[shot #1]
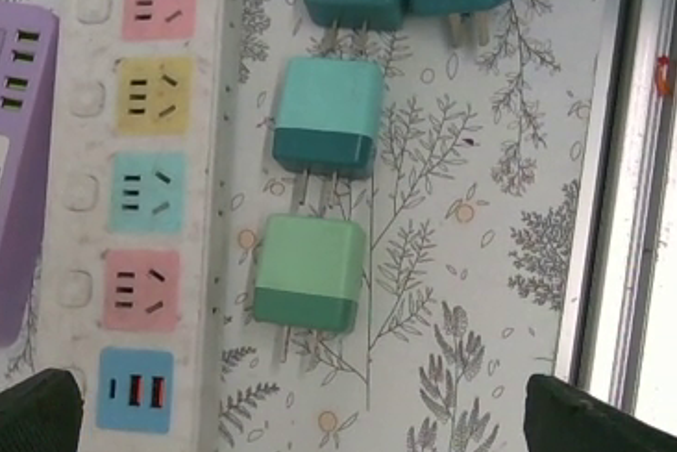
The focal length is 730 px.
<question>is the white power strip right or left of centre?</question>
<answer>left</answer>
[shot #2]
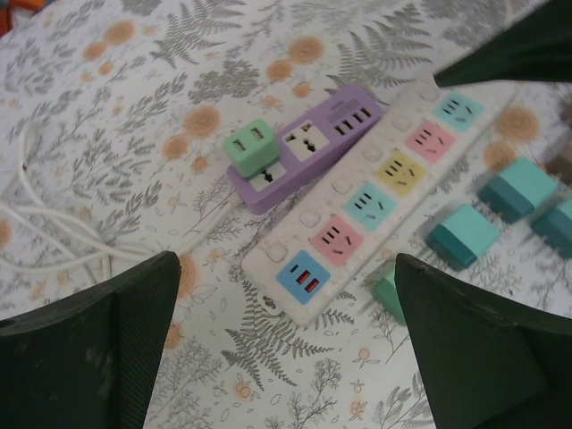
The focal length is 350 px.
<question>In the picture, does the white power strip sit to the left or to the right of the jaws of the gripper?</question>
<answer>right</answer>
